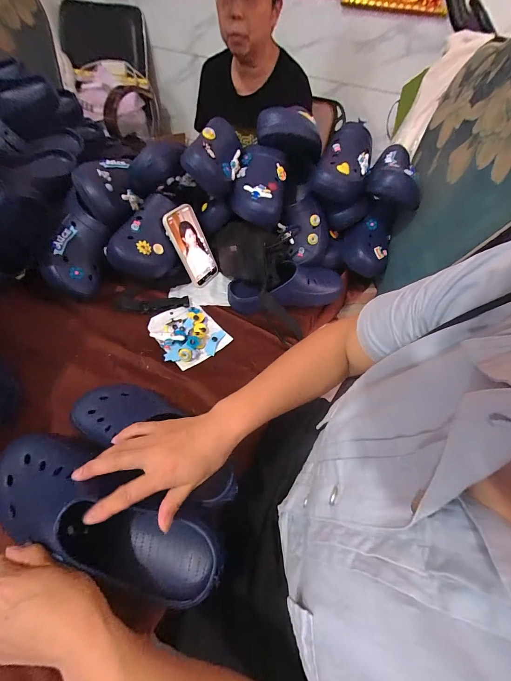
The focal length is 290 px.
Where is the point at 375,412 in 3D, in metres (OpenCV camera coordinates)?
(0.102, 0.061, 0.242)

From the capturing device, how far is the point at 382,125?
1.40m

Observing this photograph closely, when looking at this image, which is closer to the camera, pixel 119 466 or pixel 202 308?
pixel 119 466

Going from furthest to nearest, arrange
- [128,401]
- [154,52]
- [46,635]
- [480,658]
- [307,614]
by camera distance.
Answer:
[154,52] → [128,401] → [46,635] → [307,614] → [480,658]

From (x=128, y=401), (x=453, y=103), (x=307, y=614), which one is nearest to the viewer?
(x=307, y=614)

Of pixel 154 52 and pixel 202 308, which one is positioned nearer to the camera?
pixel 202 308

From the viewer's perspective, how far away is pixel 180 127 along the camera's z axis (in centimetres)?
186.5

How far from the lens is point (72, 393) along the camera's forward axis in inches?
18.87

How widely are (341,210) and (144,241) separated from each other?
44.1cm

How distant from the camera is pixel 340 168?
597 millimetres

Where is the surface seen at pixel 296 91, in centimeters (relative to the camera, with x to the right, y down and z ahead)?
(15.6, -95.3, 109.1)

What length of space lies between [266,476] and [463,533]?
1.247 feet

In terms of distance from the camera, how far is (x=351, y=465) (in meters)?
0.24

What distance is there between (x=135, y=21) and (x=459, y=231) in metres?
1.97

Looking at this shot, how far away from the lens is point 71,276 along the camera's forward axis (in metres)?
0.56

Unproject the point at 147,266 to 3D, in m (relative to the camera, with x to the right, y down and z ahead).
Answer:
(-0.214, -0.148, 0.567)

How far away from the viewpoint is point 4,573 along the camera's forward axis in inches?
10.29

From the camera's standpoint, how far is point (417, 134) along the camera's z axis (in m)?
0.90

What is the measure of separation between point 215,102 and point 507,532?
134.0 centimetres

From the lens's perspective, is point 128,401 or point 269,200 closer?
point 128,401

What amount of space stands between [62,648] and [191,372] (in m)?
0.35

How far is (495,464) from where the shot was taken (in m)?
0.14

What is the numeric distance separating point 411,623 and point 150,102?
226.6cm
